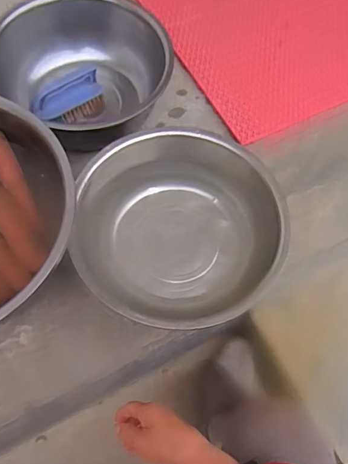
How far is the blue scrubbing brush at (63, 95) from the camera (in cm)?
75.5
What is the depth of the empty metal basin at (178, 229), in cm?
64.3
